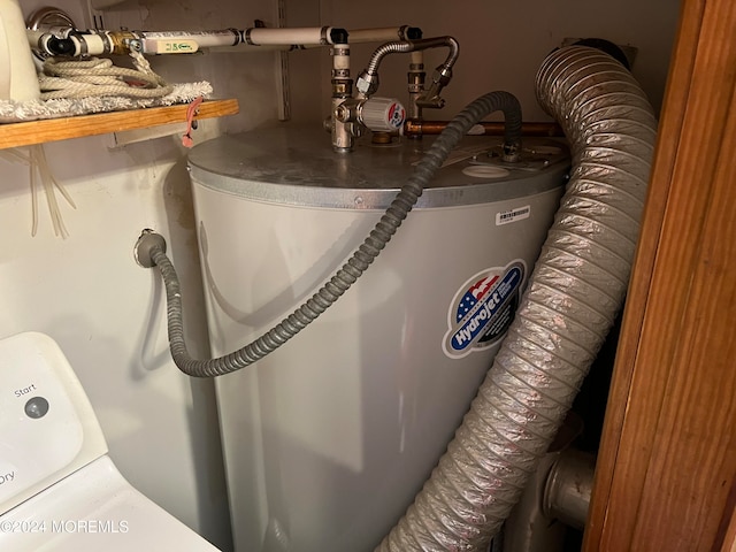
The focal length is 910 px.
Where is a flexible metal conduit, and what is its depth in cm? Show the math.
Pixel: (346, 271)
Edges: (174, 354), (519, 113)
Span in the image = sqrt((519 - 174)^2 + (354 - 113)^2) = 421 px
Physical span ≈ 57.4 cm
Depth = focal length * physical span / span in the image = 910 * 57.4 / 421 = 124.1 cm
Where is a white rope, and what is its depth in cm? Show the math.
Pixel: (100, 79)
Edges: (39, 77), (171, 86)
Span in the image = sqrt((171 - 39)^2 + (86 - 77)^2) = 132 px
Physical span ≈ 17.7 cm
Depth = focal length * physical span / span in the image = 910 * 17.7 / 132 = 122.0 cm
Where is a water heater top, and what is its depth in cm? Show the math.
Pixel: (368, 169)
Edges: (189, 166), (565, 173)
Span in the image = sqrt((565 - 189)^2 + (173 - 166)^2) = 376 px
Physical span ≈ 55.2 cm
Depth = focal length * physical span / span in the image = 910 * 55.2 / 376 = 133.6 cm
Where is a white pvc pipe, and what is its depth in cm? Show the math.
Pixel: (289, 36)
Edges: (244, 36), (330, 36)
Span in the image = 330 - 244 = 86 px
Physical span ≈ 13.4 cm
Depth = focal length * physical span / span in the image = 910 * 13.4 / 86 = 141.8 cm
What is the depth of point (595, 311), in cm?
128.3
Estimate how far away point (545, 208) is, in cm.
134.9
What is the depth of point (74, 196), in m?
1.409
